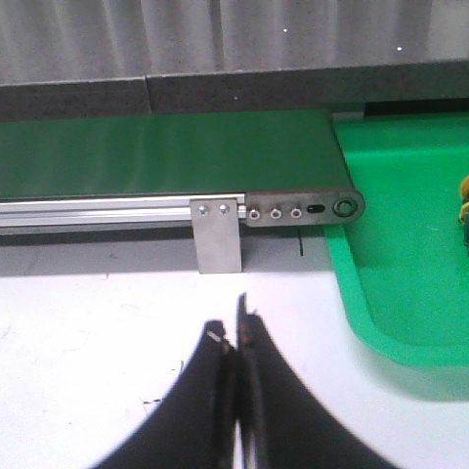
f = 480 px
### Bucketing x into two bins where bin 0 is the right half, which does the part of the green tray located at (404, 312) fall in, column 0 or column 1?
column 0

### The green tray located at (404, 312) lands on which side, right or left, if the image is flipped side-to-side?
left

